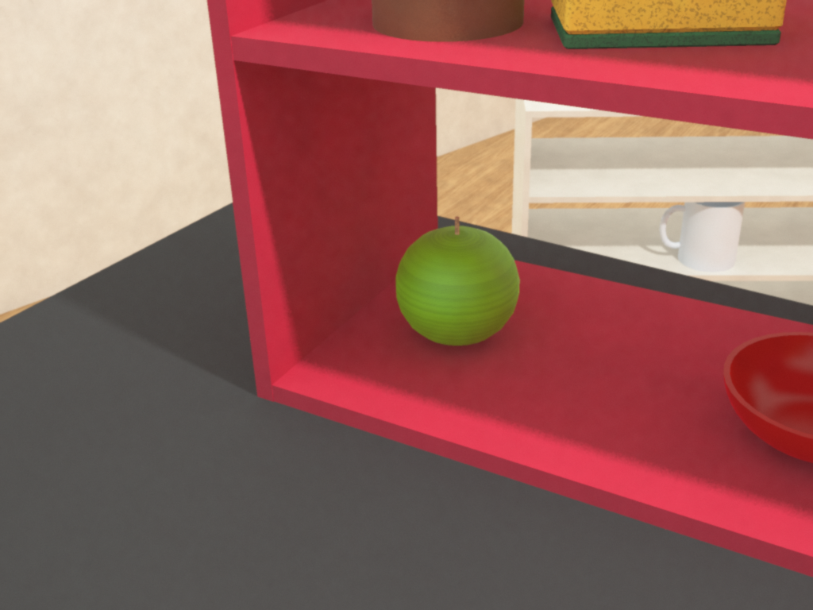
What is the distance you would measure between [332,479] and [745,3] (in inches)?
11.28

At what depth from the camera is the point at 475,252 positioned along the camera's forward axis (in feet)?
1.73

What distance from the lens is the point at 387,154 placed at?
587 mm

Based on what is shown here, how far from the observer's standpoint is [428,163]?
25.14 inches

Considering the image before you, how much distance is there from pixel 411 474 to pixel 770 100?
24.6 centimetres

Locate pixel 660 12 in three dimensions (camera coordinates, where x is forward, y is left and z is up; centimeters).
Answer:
(38.9, -10.4, 11.9)

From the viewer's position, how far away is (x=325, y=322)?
22.32 inches

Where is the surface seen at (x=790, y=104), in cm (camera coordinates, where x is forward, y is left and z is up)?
(32.9, -13.3, 6.9)

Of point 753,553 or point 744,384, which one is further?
point 744,384

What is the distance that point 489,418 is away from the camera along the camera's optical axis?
1.632 feet

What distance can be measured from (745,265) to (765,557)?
121.2 cm

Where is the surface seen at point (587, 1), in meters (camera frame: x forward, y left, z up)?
(0.388, -0.074, 0.124)

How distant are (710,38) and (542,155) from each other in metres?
1.25

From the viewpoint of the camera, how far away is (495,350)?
1.819 ft

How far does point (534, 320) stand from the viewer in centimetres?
58.3

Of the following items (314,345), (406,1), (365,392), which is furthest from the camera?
(314,345)

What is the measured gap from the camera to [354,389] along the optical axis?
1.720 feet

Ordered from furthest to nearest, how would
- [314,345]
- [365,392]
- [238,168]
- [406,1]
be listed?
[314,345], [365,392], [238,168], [406,1]

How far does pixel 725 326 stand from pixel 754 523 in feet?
0.56

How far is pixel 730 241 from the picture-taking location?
4.962 feet

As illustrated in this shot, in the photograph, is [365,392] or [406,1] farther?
[365,392]

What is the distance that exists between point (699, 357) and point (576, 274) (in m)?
0.12

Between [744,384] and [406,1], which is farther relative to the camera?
[744,384]
